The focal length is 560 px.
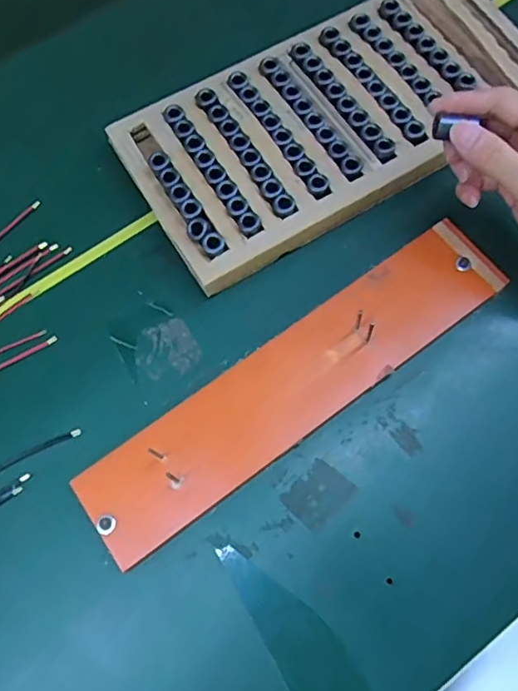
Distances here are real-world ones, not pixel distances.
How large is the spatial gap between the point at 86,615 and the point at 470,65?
1.772ft

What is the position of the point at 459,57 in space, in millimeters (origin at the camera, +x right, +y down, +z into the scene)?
(181, -259, 496)

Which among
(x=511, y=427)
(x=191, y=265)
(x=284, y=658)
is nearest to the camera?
(x=284, y=658)

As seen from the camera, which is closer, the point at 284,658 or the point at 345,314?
the point at 284,658

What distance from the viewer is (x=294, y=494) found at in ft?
1.257

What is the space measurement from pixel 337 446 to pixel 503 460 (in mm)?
116

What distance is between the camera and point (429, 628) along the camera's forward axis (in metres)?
0.349

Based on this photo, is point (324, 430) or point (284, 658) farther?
point (324, 430)

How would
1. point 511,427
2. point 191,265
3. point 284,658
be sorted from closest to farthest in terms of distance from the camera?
point 284,658, point 511,427, point 191,265

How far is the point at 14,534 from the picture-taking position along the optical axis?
38.6 centimetres

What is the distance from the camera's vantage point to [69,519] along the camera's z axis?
1.271 ft

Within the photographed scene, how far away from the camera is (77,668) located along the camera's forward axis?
36.6 cm

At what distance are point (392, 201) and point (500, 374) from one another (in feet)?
0.536

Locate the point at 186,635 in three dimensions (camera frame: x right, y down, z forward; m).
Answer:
(-0.047, 0.188, 0.364)

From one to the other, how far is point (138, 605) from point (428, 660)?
0.189 m

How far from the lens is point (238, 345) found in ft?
1.394

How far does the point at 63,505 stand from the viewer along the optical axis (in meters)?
0.389

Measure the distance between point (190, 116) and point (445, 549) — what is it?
388 mm

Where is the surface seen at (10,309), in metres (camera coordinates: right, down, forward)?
(-0.194, -0.028, 0.442)

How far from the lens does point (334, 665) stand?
13.51 inches

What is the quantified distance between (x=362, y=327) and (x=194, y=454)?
15.1cm

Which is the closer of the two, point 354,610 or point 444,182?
point 354,610

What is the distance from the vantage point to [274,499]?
1.258 feet
